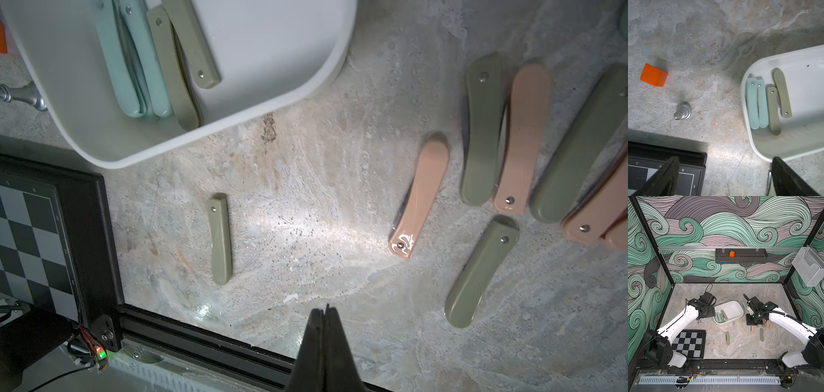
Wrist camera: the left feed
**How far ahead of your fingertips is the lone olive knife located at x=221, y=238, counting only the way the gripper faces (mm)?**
Around 130 millimetres

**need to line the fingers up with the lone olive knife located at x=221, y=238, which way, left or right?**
Left

